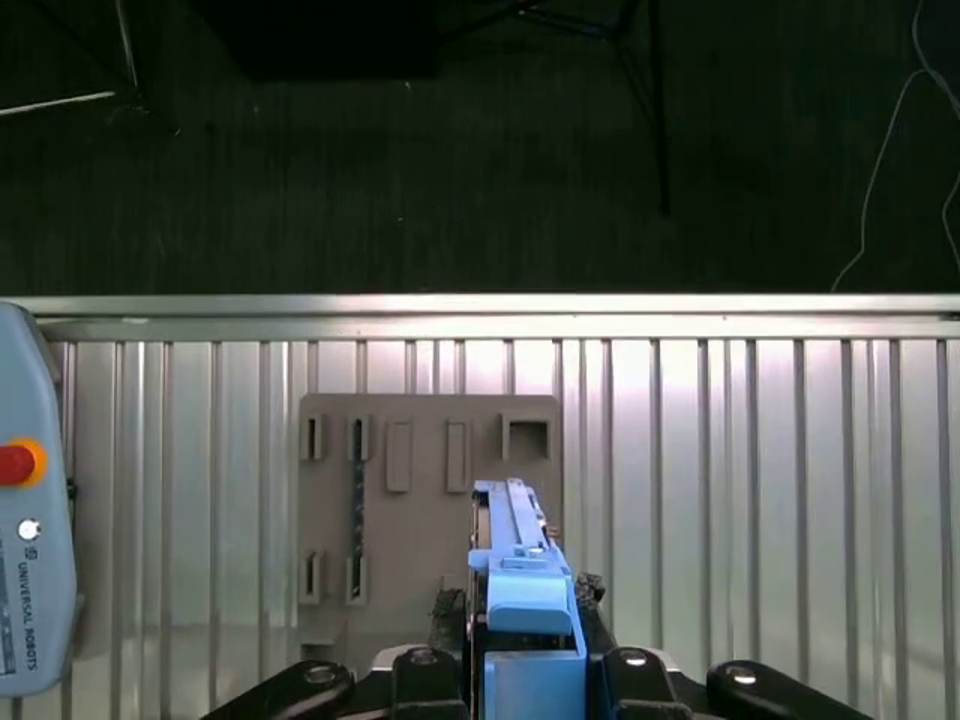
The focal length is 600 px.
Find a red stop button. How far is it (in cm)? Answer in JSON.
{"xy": [18, 464], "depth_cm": 42.0}
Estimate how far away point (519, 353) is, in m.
0.483
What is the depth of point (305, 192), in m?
1.297
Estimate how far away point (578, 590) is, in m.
0.150
